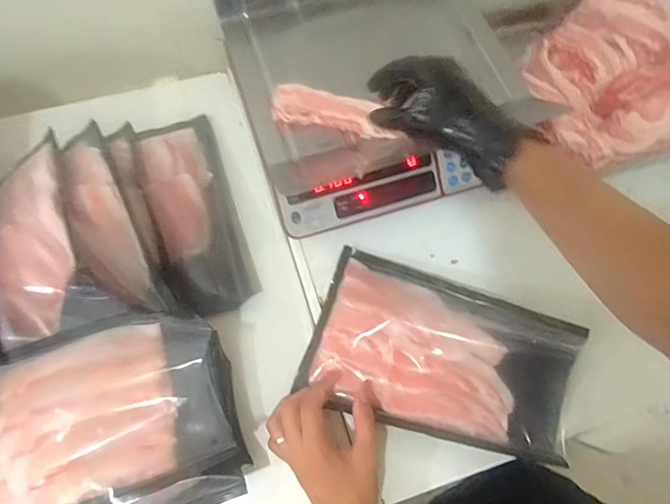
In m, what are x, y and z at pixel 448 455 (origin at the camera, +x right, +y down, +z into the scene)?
(0.125, 0.223, 0.508)

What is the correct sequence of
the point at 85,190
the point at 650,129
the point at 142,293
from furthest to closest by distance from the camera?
the point at 650,129, the point at 85,190, the point at 142,293

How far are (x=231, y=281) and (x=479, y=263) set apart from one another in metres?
0.314

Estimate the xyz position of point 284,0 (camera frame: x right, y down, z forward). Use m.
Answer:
(-0.068, -0.341, 0.629)

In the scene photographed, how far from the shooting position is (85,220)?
52.5 centimetres

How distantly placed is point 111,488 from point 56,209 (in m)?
0.298

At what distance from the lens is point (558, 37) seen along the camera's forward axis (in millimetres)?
721

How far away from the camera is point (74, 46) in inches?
30.44

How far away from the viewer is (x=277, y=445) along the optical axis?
0.484 metres

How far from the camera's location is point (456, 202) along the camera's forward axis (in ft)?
1.957

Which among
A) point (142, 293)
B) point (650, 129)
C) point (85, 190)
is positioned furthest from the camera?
point (650, 129)

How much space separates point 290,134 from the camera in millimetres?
557

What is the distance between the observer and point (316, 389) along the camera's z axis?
474 millimetres

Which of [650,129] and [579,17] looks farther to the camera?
[579,17]

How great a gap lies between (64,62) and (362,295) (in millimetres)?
640

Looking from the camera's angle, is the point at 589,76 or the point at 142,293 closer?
the point at 142,293

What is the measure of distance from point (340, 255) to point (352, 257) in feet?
0.049

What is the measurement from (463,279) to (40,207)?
1.668 feet

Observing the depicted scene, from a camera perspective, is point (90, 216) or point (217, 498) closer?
point (217, 498)

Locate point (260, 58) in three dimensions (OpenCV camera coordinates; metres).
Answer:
(-0.096, -0.247, 0.593)

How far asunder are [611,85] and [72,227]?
73.5cm

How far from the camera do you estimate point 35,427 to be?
0.415 m

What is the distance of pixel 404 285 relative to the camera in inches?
22.57
